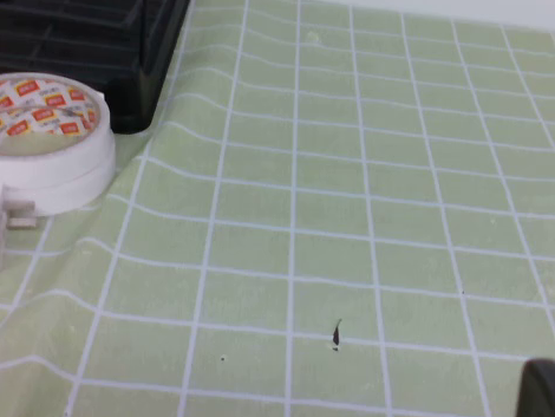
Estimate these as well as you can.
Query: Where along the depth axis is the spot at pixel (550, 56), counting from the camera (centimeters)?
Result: 67cm
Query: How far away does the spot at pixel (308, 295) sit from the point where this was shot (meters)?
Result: 0.39m
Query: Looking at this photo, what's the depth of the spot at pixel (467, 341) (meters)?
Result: 0.38m
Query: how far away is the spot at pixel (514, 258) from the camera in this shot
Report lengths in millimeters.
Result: 442mm
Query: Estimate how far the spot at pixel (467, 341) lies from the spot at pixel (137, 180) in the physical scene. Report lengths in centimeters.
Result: 21cm
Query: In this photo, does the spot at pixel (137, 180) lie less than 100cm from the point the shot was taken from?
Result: yes
